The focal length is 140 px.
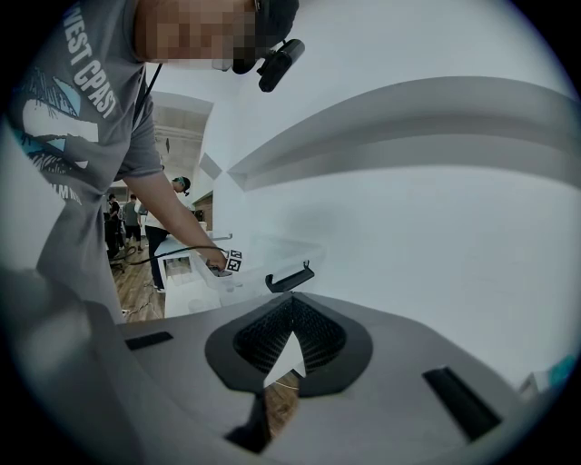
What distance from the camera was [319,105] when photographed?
291mm

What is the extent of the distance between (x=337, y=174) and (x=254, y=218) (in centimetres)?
58.9

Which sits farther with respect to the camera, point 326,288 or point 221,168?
point 221,168

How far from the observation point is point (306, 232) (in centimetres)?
53.7

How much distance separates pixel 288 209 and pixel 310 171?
19.2 centimetres

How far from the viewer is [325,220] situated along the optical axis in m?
0.470

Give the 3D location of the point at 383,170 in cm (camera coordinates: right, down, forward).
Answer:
(24.9, -16.1, 31.6)

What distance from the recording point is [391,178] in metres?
0.303

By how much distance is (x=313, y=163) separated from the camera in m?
0.492

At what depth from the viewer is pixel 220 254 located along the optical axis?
0.518 meters

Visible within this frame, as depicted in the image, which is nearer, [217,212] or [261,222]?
[261,222]

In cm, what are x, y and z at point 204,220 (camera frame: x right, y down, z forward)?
(-194.2, -21.0, 276.6)

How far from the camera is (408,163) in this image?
265mm

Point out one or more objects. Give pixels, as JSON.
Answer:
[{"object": "box", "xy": [272, 260]}]

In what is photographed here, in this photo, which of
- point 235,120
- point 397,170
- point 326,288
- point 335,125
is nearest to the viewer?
point 397,170

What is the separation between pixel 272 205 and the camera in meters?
0.698

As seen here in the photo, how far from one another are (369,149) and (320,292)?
20.41 inches

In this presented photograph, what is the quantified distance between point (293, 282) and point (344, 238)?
0.705 ft
